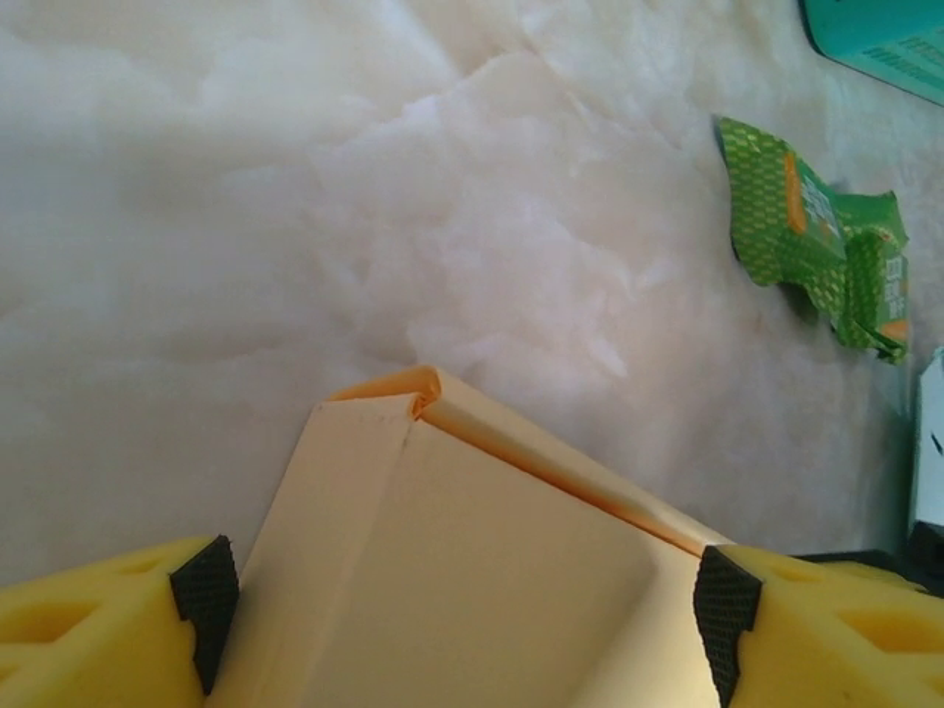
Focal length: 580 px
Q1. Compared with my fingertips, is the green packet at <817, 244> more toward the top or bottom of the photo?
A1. Top.

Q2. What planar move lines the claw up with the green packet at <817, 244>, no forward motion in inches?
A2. Right: 5.0 inches, up: 0.7 inches.

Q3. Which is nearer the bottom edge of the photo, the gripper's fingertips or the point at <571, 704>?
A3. The point at <571, 704>.

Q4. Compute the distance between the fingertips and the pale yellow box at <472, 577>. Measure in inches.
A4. 0.5 inches.

